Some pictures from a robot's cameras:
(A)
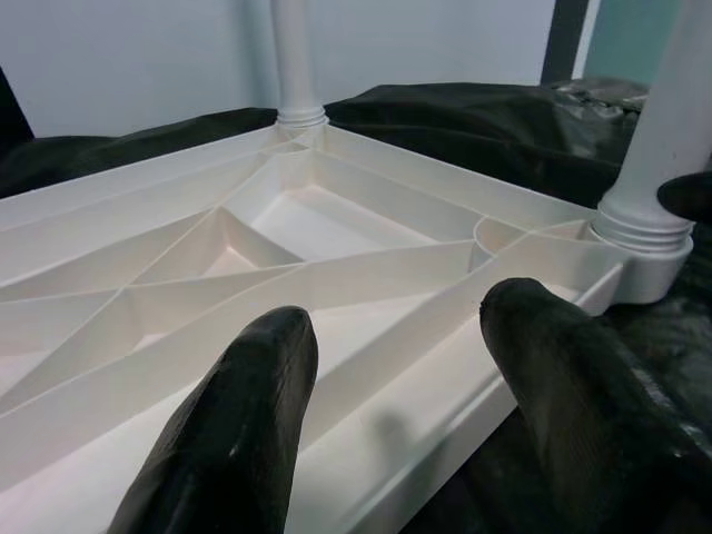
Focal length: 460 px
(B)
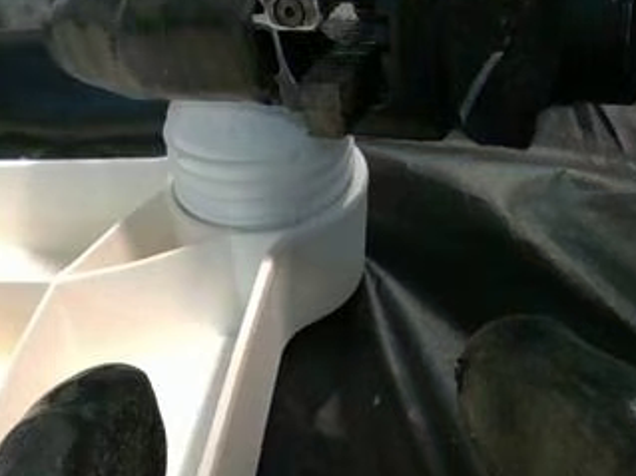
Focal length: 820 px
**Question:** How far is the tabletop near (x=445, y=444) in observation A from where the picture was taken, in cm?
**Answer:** 15.0 cm

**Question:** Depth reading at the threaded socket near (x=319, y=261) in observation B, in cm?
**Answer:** 20.9 cm

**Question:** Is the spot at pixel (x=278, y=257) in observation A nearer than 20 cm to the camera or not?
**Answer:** Nope

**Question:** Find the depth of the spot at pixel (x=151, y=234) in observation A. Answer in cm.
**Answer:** 28.1 cm

